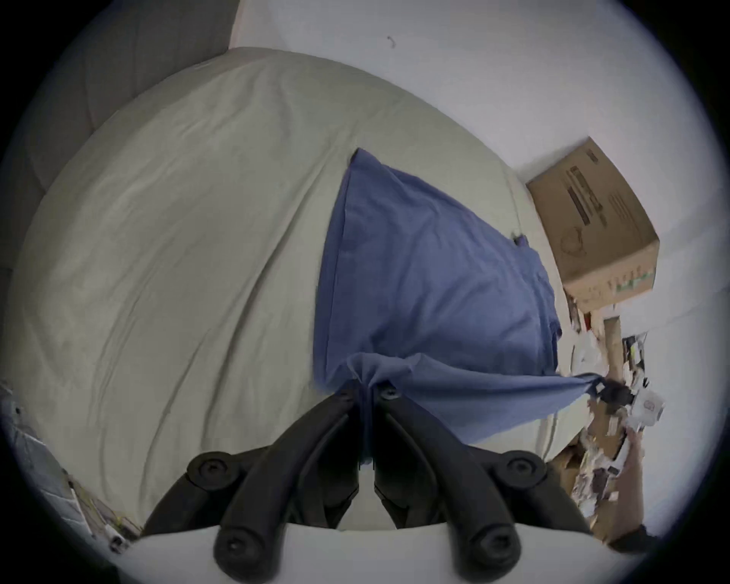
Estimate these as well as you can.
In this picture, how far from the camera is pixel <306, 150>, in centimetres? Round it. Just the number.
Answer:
26
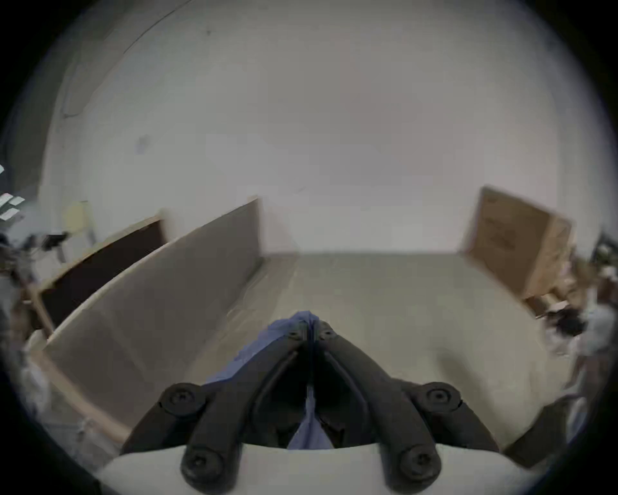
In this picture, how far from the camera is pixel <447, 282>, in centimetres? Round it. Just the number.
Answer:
77
